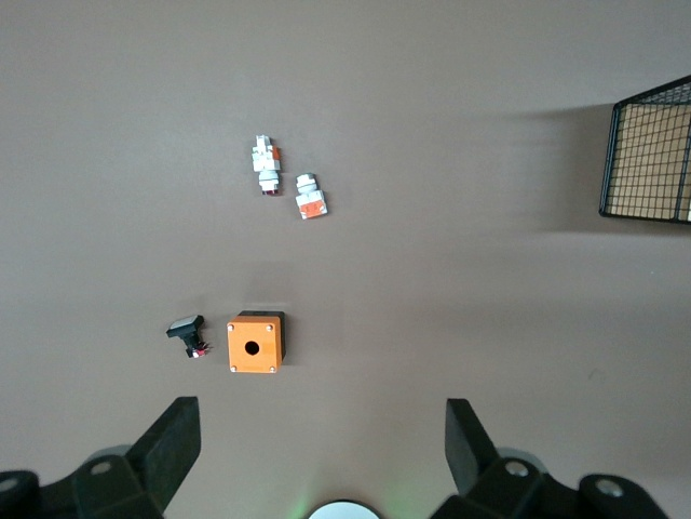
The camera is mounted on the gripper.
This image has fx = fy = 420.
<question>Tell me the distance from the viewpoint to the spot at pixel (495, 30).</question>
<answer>The camera sees the spot at pixel (495, 30) at a depth of 57.4cm.</answer>
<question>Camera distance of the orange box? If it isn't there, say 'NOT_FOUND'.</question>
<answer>The distance from the camera to the orange box comes out to 61.1cm.</answer>
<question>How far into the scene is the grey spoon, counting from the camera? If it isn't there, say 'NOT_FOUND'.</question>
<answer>NOT_FOUND</answer>
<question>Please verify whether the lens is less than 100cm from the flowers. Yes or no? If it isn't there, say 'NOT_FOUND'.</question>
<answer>NOT_FOUND</answer>
